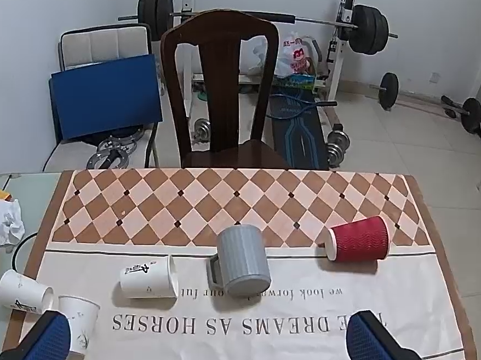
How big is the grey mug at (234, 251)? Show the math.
Real size ≈ 11.5 cm
Edges: (230, 226), (243, 296)
Apparent size = sqrt((243 - 230)^2 + (296 - 226)^2) = 71 px
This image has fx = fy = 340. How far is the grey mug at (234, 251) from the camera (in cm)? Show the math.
Distance from the camera = focal length * real size / apparent size = 340 * 11.5 / 71 = 55.1 cm
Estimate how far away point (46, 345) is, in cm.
9.4
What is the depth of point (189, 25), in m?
0.946
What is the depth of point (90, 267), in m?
0.591
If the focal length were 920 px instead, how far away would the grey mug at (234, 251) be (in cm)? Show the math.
Distance from the camera = focal length * real size / apparent size = 920 * 11.5 / 71 = 149.0 cm
